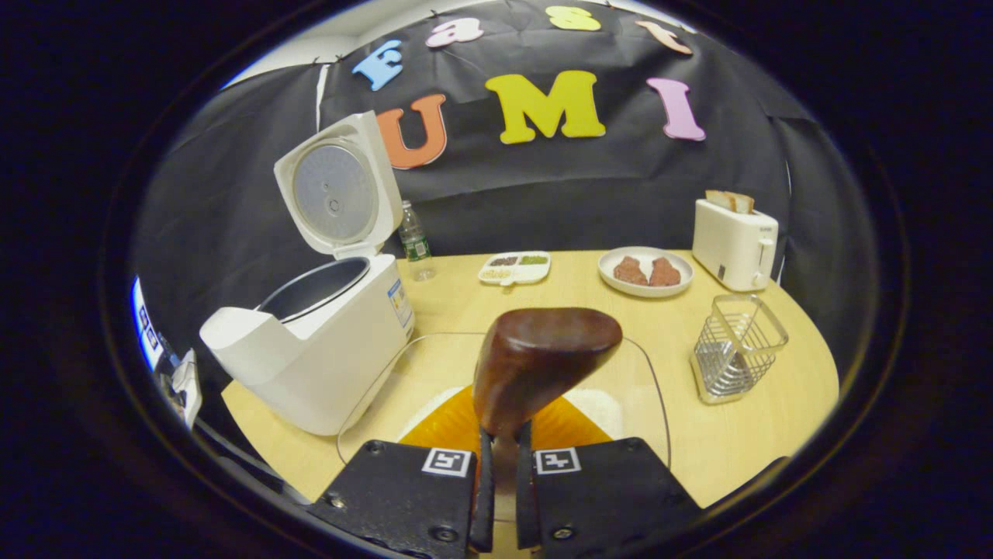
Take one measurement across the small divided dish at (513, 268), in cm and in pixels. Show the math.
Actual size ≈ 16.3 cm
Opposite edges: (479, 272), (550, 265)
Apparent size = √((550 − 479)² + (272 − 265)²) = 71 px
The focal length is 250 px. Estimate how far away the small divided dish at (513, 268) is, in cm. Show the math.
Depth = focal length × actual size ÷ apparent size = 250 × 16.3 ÷ 71 = 57.4 cm
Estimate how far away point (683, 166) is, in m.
0.564
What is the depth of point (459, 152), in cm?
70.6
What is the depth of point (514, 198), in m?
0.783
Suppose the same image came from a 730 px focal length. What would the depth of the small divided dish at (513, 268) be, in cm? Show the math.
Depth = focal length × actual size ÷ apparent size = 730 × 16.3 ÷ 71 = 167.6 cm
